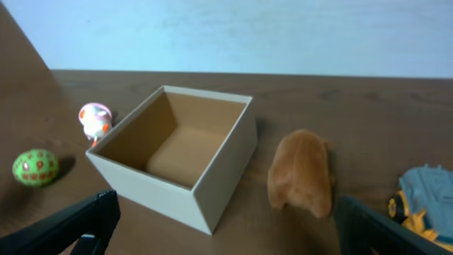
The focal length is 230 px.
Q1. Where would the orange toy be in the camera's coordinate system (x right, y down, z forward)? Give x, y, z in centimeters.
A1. 9.0, 6.1, 27.4

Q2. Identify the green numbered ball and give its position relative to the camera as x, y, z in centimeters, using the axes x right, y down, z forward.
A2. -33.1, 6.9, 39.9

